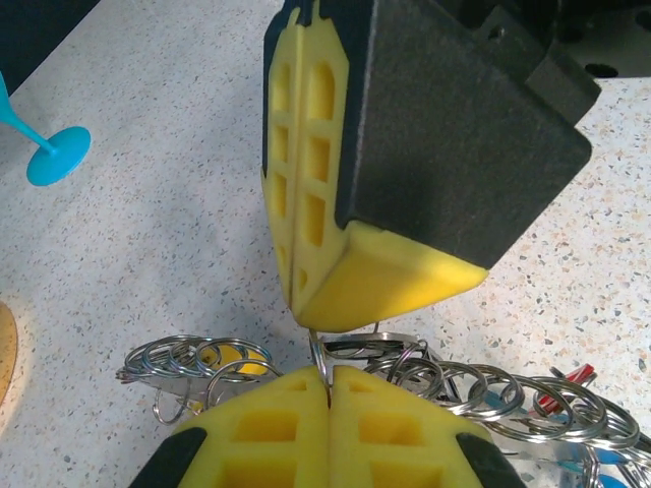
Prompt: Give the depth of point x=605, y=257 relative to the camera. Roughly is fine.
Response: Its depth is about 20 cm.

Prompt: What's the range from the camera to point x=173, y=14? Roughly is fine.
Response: 47 cm.

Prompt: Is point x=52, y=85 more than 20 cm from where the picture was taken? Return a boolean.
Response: true

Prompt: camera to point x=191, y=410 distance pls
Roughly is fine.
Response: It's about 23 cm away.

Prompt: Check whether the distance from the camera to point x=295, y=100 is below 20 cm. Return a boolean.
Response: true

